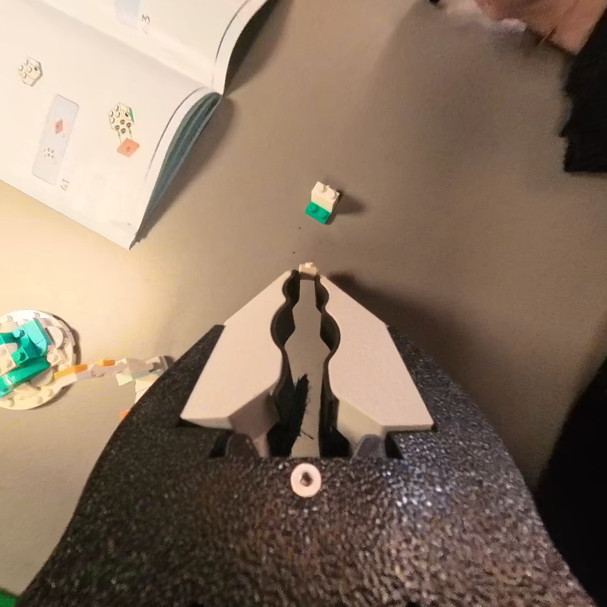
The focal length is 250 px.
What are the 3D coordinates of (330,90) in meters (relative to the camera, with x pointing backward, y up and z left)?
(-0.183, 0.153, -0.020)

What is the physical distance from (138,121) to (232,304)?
13.1 centimetres

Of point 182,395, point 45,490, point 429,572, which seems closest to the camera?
point 429,572

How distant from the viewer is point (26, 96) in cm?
17.1

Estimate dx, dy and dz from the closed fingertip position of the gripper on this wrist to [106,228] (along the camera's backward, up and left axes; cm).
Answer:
(-2.2, 3.6, 13.5)

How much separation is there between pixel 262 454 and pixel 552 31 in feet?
1.11

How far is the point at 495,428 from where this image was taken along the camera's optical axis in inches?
6.41

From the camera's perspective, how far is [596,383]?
0.535ft

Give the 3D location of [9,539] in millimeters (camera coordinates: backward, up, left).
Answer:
(-161, -149, 186)

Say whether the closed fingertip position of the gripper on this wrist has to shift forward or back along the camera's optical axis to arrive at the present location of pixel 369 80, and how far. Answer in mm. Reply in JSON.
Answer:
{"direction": "forward", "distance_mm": 31}

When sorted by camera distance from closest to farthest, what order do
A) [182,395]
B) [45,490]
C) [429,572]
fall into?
[429,572] → [182,395] → [45,490]

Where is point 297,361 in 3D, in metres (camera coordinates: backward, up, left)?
(-0.168, -0.039, 0.004)

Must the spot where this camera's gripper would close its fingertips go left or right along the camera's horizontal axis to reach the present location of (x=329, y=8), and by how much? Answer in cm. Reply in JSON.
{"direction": "right", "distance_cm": 1.9}

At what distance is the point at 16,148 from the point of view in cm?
17.5

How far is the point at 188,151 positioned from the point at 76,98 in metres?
0.07

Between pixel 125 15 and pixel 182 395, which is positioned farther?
pixel 125 15

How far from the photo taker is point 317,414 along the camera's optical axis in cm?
16.5

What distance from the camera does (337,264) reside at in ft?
0.57

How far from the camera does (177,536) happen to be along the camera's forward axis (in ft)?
0.14

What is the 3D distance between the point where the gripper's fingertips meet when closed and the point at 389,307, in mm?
63

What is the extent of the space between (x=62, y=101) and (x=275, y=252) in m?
0.17

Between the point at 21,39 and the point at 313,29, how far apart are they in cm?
19.8

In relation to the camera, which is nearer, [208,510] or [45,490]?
[208,510]

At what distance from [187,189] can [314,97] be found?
11.2 centimetres

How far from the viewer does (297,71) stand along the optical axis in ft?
0.60

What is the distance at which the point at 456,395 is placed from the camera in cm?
7.1
